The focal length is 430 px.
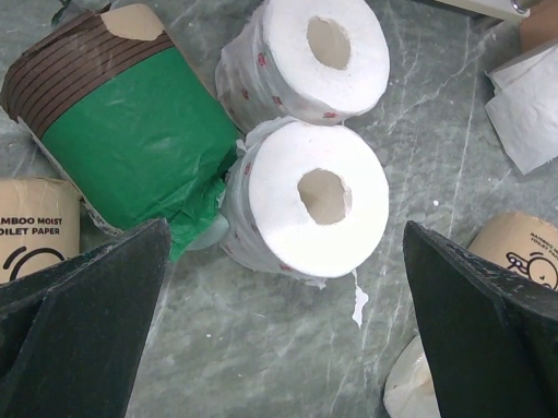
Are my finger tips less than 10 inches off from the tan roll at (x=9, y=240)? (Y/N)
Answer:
Y
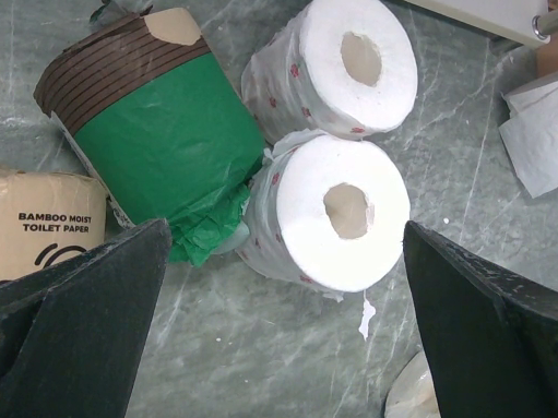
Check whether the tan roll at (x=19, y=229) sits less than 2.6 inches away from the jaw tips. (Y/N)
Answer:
N
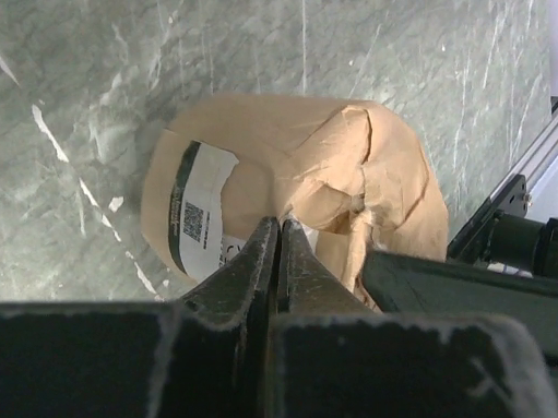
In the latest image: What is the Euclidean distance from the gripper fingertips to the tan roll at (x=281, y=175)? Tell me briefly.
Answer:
Distance is 1.0 inches.
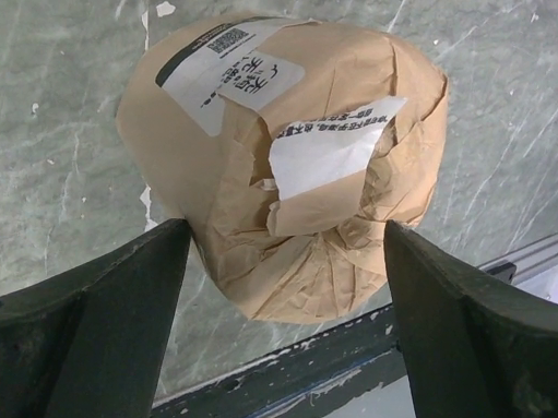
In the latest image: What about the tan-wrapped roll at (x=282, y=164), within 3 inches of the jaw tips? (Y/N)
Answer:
Y
